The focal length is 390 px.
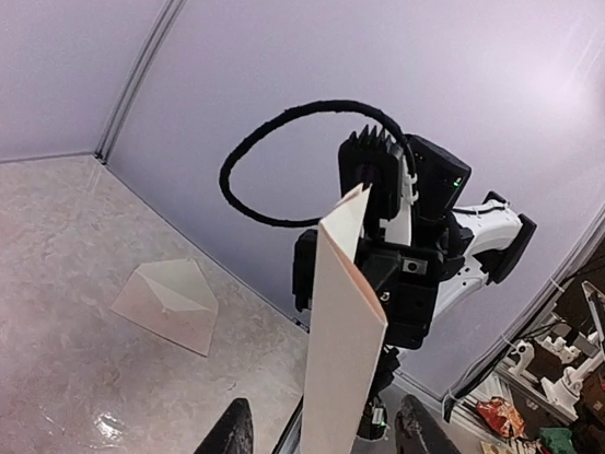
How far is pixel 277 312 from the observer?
752 mm

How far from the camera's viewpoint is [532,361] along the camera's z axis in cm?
109.0

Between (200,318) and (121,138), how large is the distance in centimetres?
54.9

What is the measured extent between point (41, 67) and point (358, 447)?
0.87m

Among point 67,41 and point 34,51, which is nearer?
point 34,51

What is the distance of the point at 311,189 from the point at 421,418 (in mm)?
700

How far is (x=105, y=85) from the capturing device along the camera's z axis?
0.77 metres

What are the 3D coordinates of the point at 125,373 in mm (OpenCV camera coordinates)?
(-227, 187, 436)

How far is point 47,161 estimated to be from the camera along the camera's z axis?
0.70 m

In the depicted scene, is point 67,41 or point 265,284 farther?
point 265,284

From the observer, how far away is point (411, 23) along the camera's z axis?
644 mm

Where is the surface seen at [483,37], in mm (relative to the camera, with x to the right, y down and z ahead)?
(335, -355, 609)

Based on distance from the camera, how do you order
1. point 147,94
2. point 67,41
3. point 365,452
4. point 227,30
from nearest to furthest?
point 365,452, point 67,41, point 227,30, point 147,94

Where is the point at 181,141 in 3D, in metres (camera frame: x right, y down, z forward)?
(-0.278, -0.193, 0.840)

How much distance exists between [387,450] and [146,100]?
899 mm

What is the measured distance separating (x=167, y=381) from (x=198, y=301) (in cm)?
19.5

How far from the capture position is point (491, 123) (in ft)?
2.10

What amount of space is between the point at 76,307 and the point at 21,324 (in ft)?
0.30

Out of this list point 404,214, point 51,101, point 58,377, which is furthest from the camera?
point 51,101

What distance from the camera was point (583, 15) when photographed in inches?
20.90

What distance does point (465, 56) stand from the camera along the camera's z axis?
0.63m

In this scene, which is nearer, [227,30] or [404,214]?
[404,214]

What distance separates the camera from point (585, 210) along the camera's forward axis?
61.0 centimetres
